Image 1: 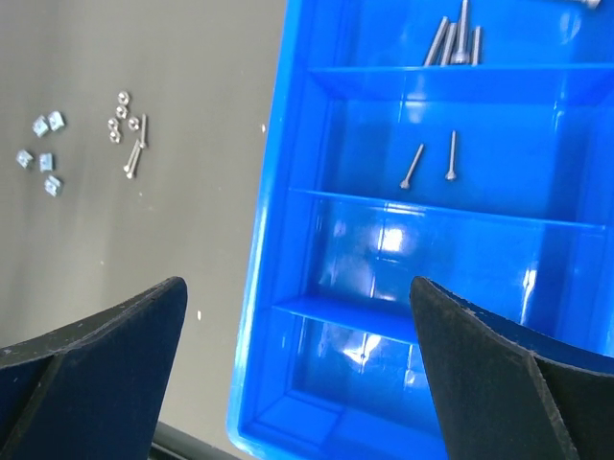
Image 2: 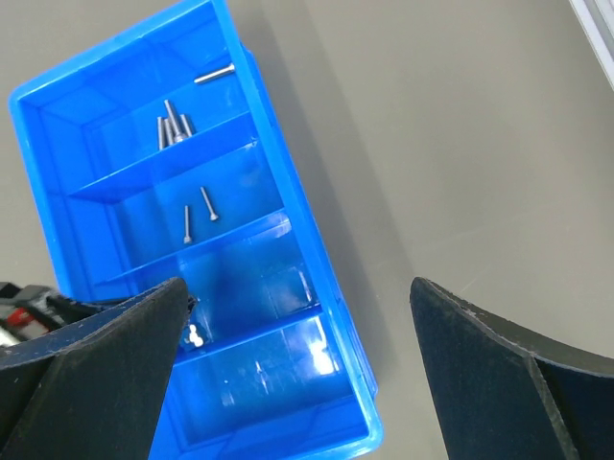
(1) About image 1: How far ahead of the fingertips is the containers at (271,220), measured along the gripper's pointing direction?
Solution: 81 millimeters
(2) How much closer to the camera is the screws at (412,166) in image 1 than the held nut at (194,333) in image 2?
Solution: 69 millimeters
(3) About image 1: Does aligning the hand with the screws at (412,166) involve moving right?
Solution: yes
